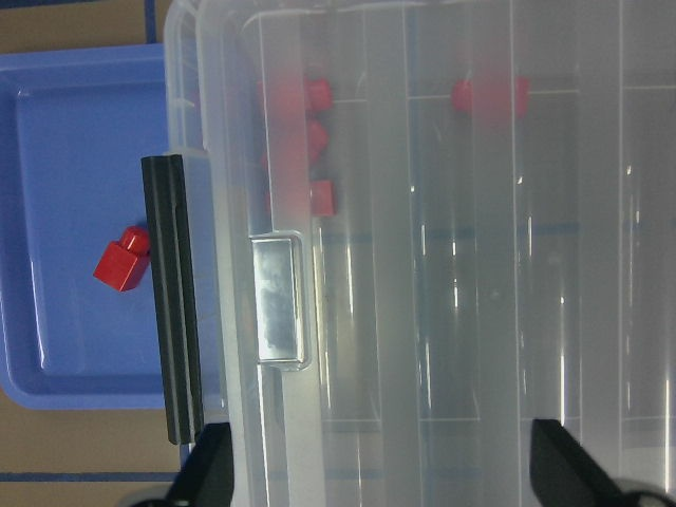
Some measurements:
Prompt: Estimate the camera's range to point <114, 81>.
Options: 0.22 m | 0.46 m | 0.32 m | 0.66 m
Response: 0.46 m

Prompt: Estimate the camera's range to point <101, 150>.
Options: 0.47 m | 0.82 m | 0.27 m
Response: 0.47 m

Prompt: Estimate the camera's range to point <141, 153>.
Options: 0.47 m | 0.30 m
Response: 0.47 m

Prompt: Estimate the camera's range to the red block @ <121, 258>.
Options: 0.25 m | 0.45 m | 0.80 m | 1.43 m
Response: 0.45 m

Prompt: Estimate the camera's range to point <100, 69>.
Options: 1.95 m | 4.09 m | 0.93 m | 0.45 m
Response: 0.45 m

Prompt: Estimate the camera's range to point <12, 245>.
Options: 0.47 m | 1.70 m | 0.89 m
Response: 0.47 m

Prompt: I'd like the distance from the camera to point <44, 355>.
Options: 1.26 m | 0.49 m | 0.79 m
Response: 0.49 m

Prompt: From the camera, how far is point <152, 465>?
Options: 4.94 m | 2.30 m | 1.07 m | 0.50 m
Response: 0.50 m

